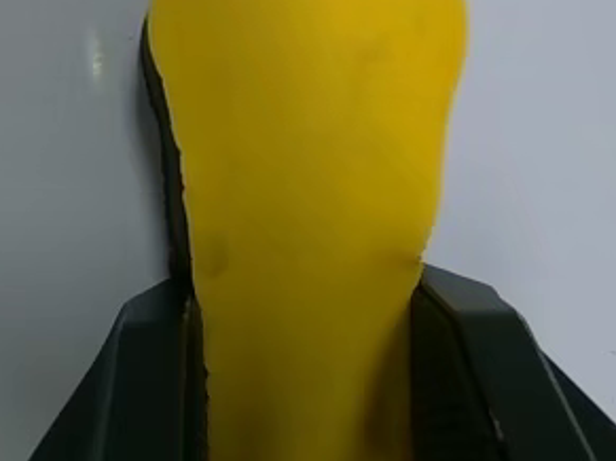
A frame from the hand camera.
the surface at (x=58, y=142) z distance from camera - 10.1 centimetres
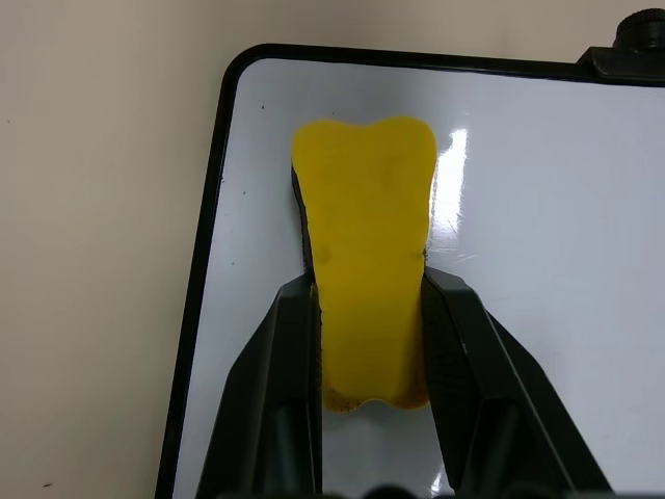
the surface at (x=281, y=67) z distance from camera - 11.3 centimetres
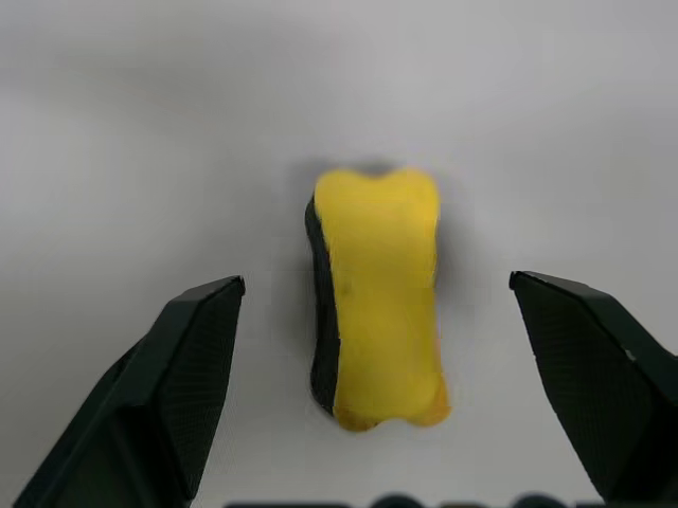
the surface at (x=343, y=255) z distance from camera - 11.9 centimetres
